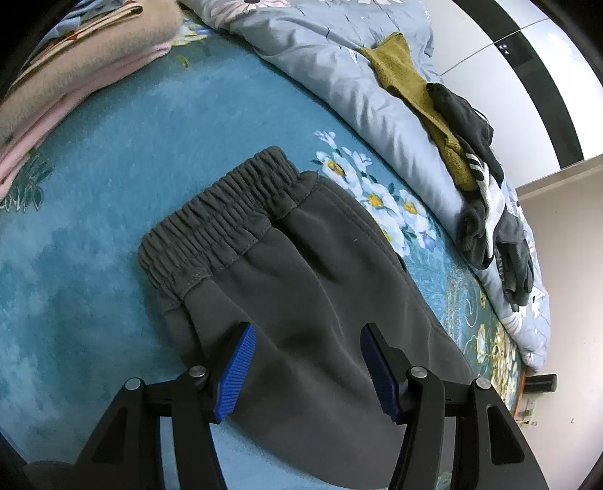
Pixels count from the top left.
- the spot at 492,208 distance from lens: 12.9 inches
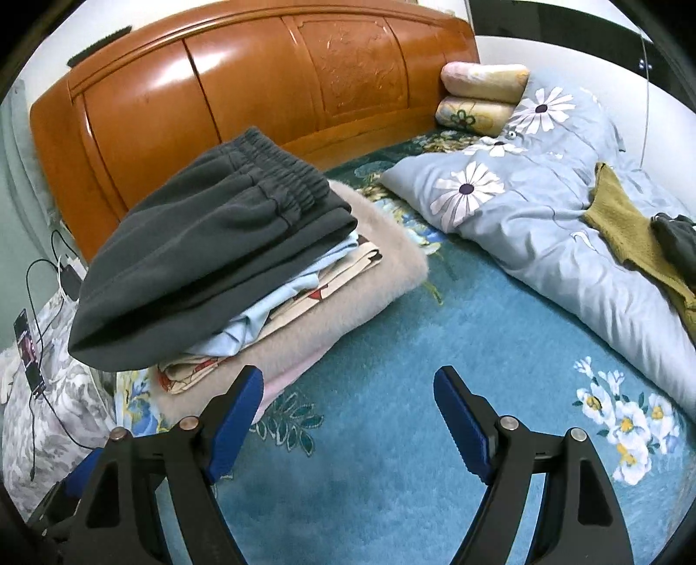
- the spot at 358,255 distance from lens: 10.2 inches
